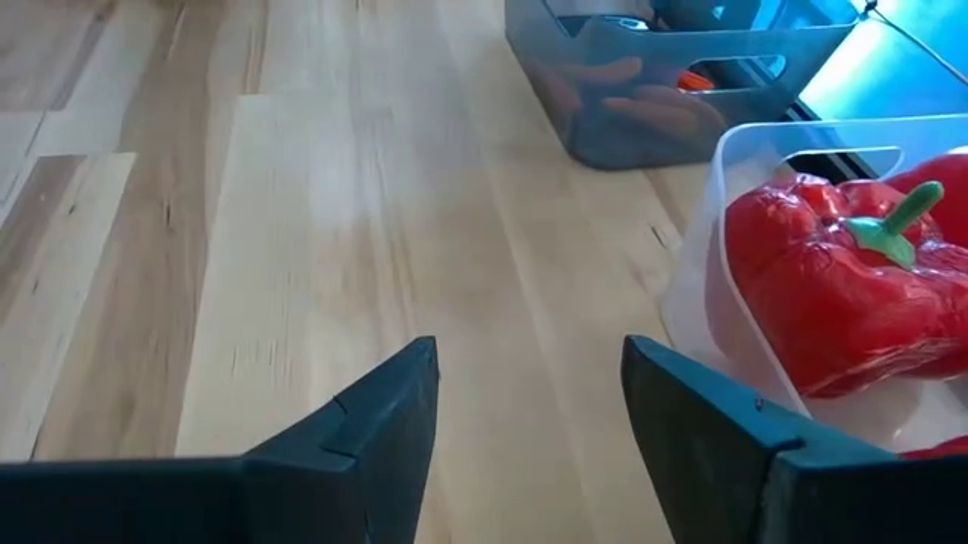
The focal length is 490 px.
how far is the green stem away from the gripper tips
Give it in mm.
115 mm in a straight line.
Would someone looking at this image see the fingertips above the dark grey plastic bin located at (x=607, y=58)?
No.
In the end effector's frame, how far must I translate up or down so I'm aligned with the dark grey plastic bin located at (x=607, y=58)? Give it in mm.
The up/down move of the end effector in its own frame that lines it up with the dark grey plastic bin located at (x=607, y=58) is 70 mm up.
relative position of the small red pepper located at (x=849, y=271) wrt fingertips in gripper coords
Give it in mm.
It's 84 mm to the right, 11 mm up and 26 mm forward.
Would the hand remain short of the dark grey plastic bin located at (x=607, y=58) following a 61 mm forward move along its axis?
Yes.
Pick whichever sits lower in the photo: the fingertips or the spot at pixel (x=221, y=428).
The spot at pixel (x=221, y=428) is lower in the photo.
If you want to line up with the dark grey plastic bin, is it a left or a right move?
I'd say right.
